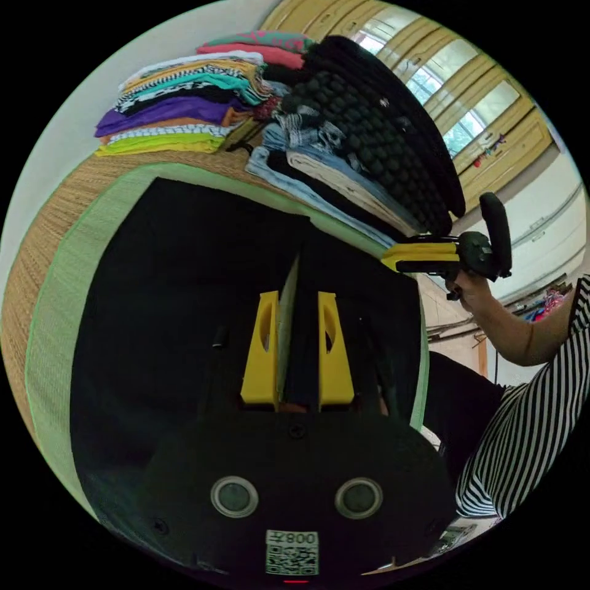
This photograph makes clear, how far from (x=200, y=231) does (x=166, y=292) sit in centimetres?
8.3

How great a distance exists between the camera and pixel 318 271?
21.5 centimetres

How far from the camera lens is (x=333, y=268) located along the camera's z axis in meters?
0.227

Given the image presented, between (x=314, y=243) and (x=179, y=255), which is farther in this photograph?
(x=314, y=243)

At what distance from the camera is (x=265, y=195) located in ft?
0.778

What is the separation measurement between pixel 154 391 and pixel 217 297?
0.106m

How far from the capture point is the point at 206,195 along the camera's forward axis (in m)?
0.193

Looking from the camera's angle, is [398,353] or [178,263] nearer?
[178,263]

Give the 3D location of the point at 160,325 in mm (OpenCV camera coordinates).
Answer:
(-126, 22, 125)

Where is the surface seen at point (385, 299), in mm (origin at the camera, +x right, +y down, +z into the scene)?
(134, -3, 246)

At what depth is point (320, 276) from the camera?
214mm

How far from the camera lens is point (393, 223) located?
267mm

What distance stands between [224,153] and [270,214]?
211 mm

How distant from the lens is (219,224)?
0.606ft

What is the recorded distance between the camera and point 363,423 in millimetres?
47

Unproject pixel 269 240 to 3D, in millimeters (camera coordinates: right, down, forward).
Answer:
(-36, -75, 204)

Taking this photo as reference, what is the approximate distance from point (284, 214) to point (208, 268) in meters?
0.134

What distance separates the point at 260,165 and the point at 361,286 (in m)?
0.259

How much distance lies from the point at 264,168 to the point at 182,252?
7.85 inches

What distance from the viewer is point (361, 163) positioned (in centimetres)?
18.1
